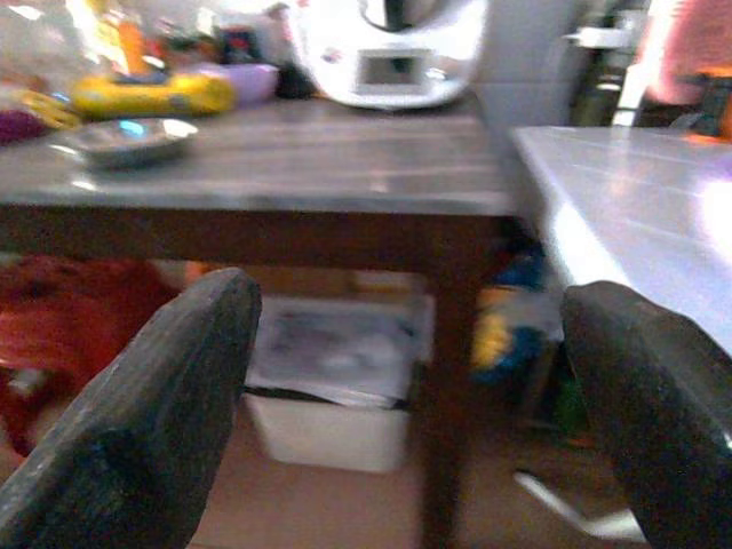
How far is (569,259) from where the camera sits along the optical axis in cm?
36.6

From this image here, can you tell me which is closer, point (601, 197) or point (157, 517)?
point (157, 517)

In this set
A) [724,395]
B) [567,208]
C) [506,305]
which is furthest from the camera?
[506,305]

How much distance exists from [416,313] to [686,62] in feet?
2.08

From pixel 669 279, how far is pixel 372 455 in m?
0.78

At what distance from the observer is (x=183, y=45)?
2.995ft

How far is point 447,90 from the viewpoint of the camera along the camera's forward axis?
28.76 inches

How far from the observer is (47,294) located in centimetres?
82.8

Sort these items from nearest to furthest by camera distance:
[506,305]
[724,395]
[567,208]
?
1. [724,395]
2. [567,208]
3. [506,305]

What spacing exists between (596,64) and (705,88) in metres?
0.26

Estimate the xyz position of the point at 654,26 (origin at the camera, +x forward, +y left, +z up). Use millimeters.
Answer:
(591, -371, 308)

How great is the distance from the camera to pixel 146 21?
1.04 metres

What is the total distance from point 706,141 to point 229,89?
73.2cm

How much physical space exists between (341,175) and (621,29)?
0.55m

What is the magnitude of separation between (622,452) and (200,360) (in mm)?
71

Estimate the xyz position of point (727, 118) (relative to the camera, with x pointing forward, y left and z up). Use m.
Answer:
(0.560, -0.440, 0.180)

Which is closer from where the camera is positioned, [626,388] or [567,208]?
[626,388]

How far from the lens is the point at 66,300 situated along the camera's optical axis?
81.2cm

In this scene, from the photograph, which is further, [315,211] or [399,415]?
[399,415]

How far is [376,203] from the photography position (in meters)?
0.42

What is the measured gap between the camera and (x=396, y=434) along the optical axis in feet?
2.94

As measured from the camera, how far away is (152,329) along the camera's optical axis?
0.234 ft

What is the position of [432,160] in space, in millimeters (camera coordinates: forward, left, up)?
(512, -75, 118)
